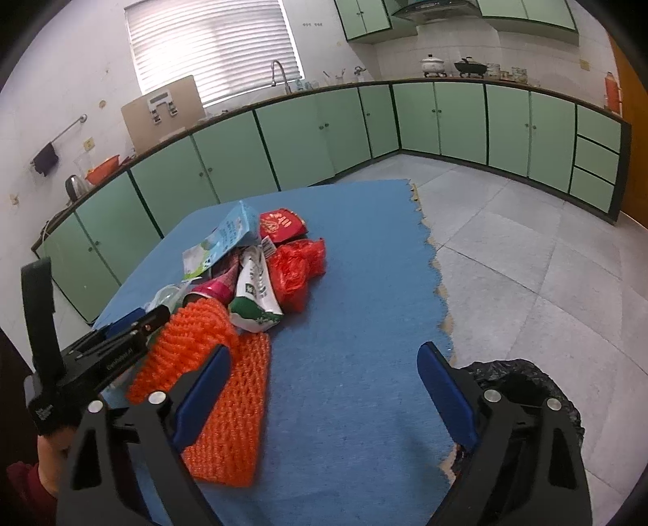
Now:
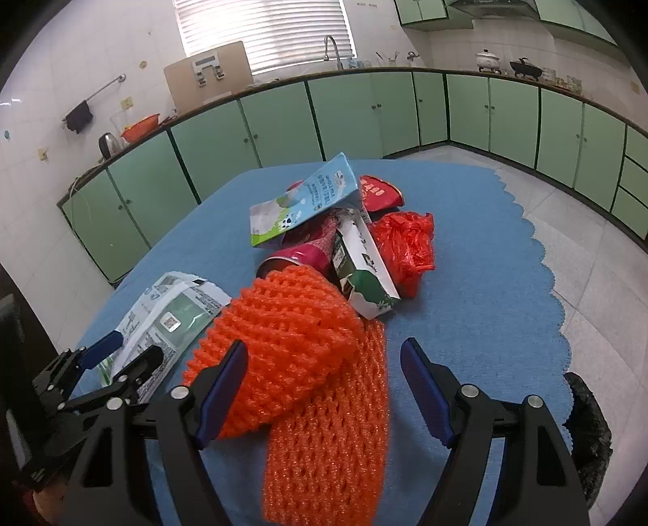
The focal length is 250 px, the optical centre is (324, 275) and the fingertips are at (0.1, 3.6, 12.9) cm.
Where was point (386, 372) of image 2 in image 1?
[262, 370]
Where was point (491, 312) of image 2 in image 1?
[366, 317]
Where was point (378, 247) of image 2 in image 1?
[269, 275]
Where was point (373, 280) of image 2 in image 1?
[248, 303]
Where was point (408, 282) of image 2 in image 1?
[292, 299]
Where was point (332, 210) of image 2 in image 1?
[237, 249]
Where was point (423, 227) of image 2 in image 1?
[303, 254]
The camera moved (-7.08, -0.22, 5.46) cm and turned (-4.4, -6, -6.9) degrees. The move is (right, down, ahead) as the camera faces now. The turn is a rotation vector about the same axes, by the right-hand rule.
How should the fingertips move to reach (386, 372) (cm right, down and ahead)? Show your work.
Same point in image 1: (262, 370)
Lens distortion: too large to triangulate
Depth by eye: about 13.2 cm
Right of the camera: about 3.5 cm
Down from the camera: about 5.6 cm
Offset = (right, down, depth) - fingertips = (3.5, 5.6, 13.2) - (0.1, 3.6, 12.9) = (3.4, 2.0, 0.3) cm
Between the fingers? no
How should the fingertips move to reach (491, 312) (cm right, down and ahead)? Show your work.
Same point in image 1: (366, 317)
Lens distortion: too large to triangulate
Depth by eye: about 15.5 cm
Right of the camera: about 12.5 cm
Down from the camera: about 2.8 cm
Offset = (right, down, depth) - fingertips = (12.5, 2.8, 15.5) - (0.1, 3.6, 12.9) = (12.4, -0.8, 2.6) cm
Between the fingers? no
